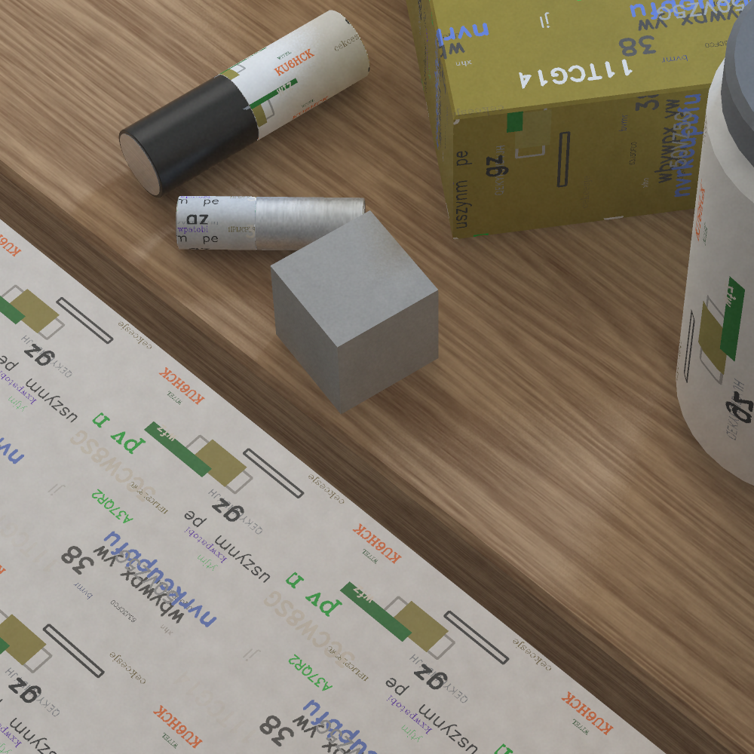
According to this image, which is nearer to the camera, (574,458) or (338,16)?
(574,458)

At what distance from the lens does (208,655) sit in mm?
1618

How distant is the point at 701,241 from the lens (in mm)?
704

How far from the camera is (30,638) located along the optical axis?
162.6cm

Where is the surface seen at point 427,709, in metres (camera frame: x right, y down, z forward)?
(0.027, 0.178, 1.597)

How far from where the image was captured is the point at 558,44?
0.77 meters

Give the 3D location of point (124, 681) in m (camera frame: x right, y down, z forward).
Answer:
(-0.136, 0.164, 1.610)

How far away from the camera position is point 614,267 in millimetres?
798

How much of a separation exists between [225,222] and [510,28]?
0.299ft

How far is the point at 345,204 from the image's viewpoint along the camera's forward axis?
31.23 inches

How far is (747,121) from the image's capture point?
65.5 cm

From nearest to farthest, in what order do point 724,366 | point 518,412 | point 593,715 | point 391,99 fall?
1. point 724,366
2. point 518,412
3. point 391,99
4. point 593,715

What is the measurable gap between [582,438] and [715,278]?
81 mm

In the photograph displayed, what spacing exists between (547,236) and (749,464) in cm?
9.6

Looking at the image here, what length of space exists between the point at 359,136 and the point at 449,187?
42 mm

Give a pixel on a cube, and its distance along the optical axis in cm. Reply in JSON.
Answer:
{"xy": [355, 311], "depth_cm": 75.3}

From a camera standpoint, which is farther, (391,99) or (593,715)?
(593,715)

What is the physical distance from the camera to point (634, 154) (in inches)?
30.84
